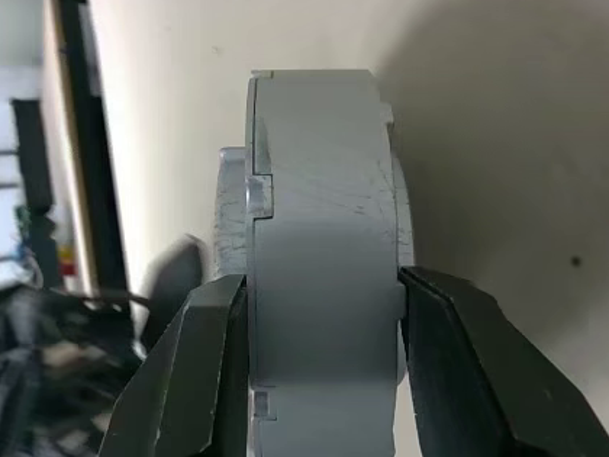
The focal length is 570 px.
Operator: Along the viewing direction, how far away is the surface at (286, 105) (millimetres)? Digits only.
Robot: 104
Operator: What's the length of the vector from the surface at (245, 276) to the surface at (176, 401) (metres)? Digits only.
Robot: 0.033
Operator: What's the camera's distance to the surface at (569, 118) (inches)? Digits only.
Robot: 4.4
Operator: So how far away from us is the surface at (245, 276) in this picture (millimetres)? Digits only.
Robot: 95
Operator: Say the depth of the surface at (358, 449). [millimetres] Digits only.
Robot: 103
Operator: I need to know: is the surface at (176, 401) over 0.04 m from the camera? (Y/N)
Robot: Y
